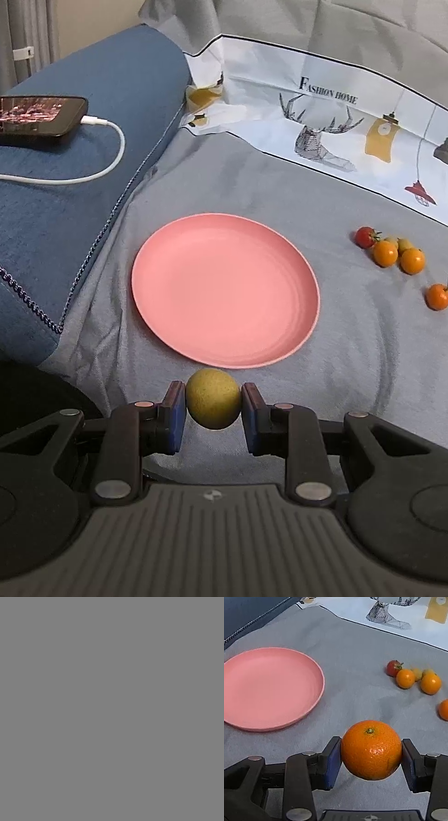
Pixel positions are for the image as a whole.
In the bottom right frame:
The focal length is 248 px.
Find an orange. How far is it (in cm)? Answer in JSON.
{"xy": [370, 749], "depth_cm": 12.3}
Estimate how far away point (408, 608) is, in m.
0.680
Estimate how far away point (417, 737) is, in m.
0.365
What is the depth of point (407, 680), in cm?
44.5
